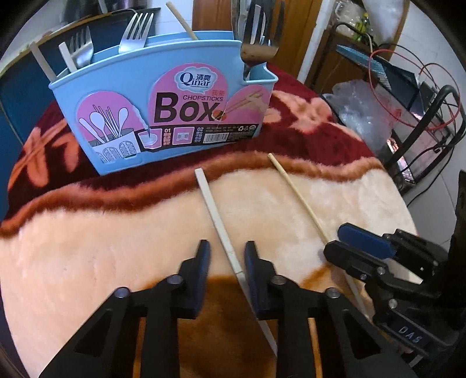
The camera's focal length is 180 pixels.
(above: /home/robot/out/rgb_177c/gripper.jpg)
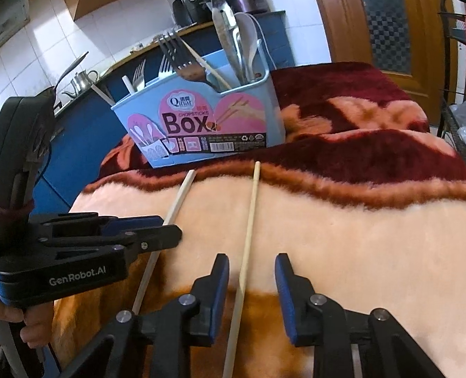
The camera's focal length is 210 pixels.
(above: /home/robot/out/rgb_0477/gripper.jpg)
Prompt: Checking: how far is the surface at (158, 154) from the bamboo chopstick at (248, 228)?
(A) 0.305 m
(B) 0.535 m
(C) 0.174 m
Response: C

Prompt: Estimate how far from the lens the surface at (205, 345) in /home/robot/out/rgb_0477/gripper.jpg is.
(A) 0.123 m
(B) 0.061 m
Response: B

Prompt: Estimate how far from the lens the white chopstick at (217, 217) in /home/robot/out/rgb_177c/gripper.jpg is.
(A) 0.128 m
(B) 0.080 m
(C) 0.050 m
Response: A

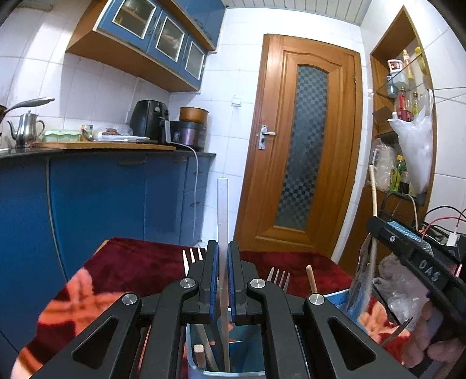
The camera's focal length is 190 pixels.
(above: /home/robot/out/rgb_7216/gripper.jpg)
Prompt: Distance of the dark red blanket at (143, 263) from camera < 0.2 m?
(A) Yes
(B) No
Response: B

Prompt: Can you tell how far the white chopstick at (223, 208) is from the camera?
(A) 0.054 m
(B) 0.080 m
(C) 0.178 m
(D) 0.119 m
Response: D

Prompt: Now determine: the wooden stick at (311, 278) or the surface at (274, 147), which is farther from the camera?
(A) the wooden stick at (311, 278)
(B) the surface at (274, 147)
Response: B

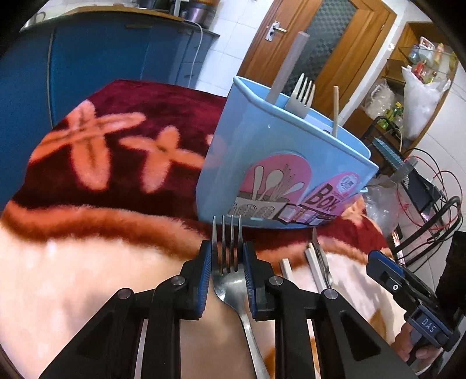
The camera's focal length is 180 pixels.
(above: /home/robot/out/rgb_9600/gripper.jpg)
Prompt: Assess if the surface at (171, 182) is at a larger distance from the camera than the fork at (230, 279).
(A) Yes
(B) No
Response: A

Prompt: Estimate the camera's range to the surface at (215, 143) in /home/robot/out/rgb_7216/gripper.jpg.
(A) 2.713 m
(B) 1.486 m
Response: B

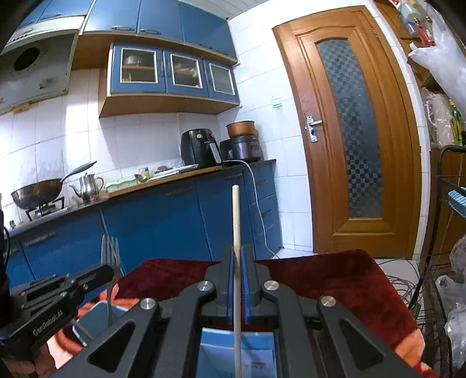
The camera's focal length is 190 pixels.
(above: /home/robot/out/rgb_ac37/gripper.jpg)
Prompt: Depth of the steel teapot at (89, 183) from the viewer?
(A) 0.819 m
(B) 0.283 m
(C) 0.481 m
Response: A

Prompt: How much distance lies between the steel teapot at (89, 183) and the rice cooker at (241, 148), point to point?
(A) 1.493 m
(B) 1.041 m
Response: B

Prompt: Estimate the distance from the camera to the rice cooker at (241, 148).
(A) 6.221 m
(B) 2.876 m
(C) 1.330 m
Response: C

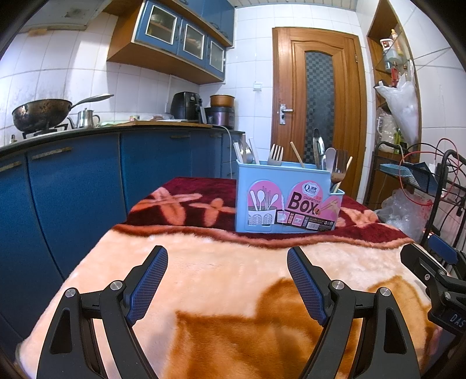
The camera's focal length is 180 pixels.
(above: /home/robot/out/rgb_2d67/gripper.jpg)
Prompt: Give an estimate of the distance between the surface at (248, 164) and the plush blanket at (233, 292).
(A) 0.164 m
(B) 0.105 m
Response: A

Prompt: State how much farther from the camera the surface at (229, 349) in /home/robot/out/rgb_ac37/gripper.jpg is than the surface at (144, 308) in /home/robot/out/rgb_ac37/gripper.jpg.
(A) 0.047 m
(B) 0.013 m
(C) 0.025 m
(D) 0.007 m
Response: A

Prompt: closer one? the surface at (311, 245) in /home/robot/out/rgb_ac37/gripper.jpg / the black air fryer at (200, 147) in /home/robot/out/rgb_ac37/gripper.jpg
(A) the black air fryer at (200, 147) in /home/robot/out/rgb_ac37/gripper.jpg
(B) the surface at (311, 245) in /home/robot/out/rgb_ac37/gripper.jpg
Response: A

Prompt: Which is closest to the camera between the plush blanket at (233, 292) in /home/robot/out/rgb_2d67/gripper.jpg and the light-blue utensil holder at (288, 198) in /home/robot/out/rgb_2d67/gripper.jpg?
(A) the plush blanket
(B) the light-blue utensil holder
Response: A

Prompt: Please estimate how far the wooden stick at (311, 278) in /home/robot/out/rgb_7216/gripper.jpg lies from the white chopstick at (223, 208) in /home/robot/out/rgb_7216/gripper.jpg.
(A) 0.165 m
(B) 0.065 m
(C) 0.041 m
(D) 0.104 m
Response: D

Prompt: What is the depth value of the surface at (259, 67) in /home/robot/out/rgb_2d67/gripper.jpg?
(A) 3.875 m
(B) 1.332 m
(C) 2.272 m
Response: B

